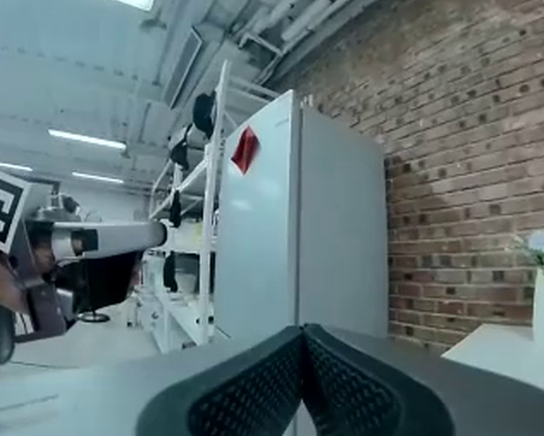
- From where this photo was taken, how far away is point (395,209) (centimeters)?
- approx. 108 cm
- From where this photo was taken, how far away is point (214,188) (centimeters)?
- approx. 120 cm
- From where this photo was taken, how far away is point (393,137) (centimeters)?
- approx. 111 cm
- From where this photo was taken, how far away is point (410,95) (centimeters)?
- approx. 103 cm
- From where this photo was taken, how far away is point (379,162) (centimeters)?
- approx. 106 cm
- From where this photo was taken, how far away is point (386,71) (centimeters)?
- approx. 116 cm
